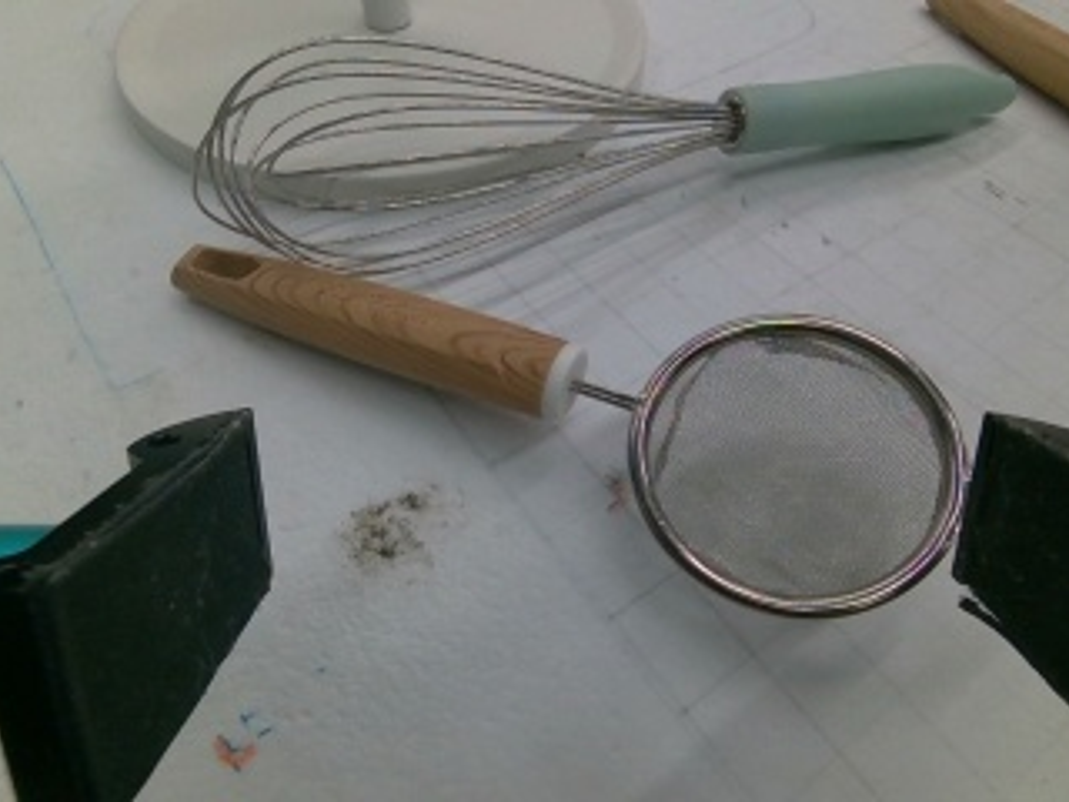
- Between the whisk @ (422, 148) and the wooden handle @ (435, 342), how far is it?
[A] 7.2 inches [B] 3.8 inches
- [B] 3.8 inches
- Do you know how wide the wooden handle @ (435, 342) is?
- 0.8 inches
